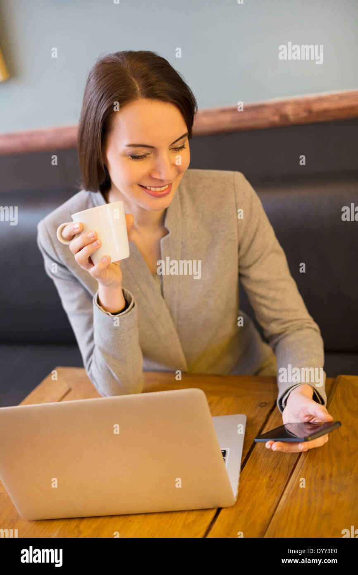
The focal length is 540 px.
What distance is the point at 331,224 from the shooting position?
168cm

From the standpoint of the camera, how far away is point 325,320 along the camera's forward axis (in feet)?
5.91

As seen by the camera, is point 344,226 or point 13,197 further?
point 13,197

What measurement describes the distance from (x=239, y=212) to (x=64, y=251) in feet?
1.44

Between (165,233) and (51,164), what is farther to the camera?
(51,164)

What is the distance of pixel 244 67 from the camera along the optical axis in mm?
1828

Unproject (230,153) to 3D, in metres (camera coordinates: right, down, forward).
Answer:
(0.18, -0.47, 1.88)

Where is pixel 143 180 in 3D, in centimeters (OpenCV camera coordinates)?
(-7, -23, 114)

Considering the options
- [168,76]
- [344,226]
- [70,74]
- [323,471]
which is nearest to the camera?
[323,471]

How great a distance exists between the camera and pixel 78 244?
39.1 inches

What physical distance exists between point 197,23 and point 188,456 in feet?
5.06

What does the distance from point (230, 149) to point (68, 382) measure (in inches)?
39.9

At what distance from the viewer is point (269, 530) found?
770mm

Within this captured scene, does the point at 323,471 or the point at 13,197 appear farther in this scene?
the point at 13,197

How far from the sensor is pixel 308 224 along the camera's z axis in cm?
171

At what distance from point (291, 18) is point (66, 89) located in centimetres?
84

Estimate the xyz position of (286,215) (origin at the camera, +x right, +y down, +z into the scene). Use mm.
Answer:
(343, -230, 1719)

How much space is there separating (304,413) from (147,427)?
351mm

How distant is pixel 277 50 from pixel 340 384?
1.18 m

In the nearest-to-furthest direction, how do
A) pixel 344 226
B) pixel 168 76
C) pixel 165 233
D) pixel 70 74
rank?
pixel 168 76 < pixel 165 233 < pixel 344 226 < pixel 70 74

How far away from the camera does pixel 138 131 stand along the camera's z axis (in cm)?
108

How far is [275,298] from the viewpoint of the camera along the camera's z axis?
1.30m

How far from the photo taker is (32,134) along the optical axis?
2080mm
